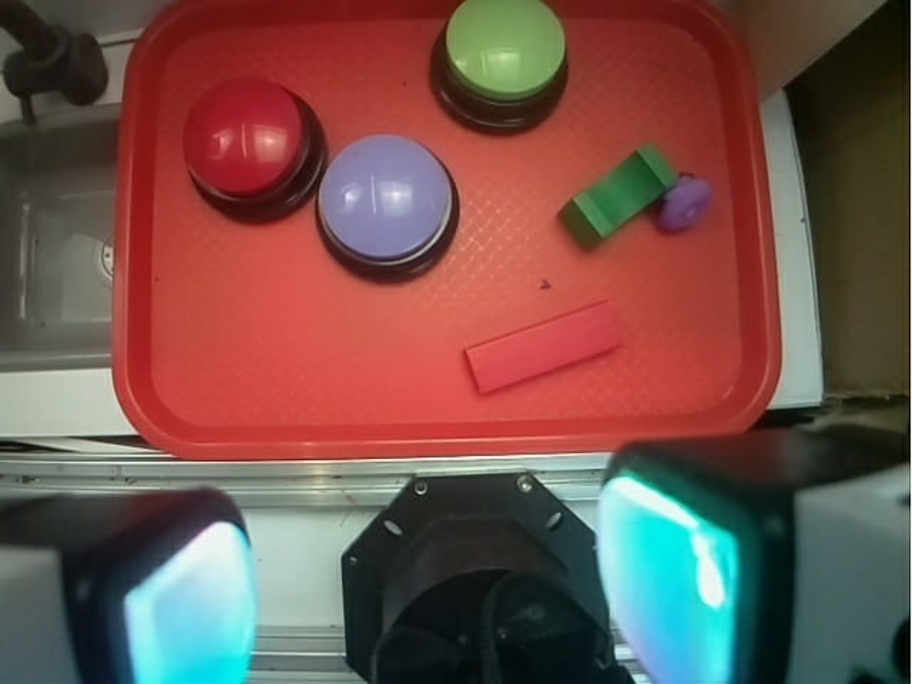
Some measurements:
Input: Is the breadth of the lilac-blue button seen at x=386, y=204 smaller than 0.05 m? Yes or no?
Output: no
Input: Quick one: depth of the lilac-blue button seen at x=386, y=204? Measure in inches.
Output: roughly 10.3 in
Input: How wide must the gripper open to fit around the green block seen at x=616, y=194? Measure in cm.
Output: roughly 3.0 cm
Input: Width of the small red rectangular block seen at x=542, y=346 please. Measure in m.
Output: roughly 0.029 m
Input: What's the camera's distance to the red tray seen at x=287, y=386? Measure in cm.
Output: roughly 28.8 cm
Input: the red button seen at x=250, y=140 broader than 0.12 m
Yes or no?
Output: no
